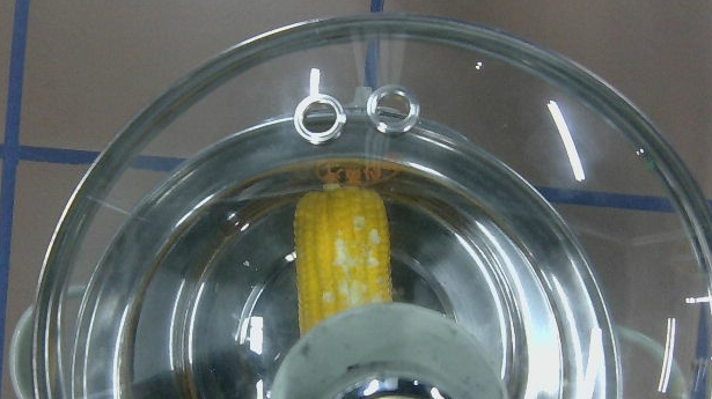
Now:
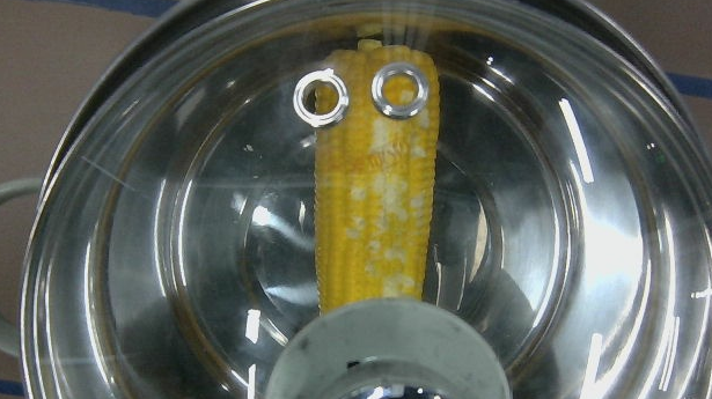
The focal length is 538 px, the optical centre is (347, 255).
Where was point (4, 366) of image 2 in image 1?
out of view
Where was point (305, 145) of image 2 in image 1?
[289, 260]
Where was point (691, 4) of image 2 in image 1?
[590, 136]
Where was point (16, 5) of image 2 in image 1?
[63, 168]
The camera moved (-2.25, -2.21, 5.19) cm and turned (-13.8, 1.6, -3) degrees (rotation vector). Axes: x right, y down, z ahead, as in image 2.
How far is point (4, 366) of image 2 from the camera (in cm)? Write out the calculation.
Match in image 1: out of view, so can't triangulate
Depth ≈ 33.5 cm
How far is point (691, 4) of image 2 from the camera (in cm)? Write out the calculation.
Match in image 1: (590, 136)
Lens distortion: small
With the camera's turn undone = (590, 136) rotated by (13.8, -1.6, 3) degrees = (602, 6)
Shift in x = 602 - 691 = -89 px
Pixels from centre = 602 - 347 = 255 px
Depth = (focal length * move right - pixels from centre * move ahead) / shift = (538 * (-2.25) - 255 * 5.19) / (-89) = (-1210.5 - 1323.45) / (-89) = -2533.95 / (-89) = 28.5 cm
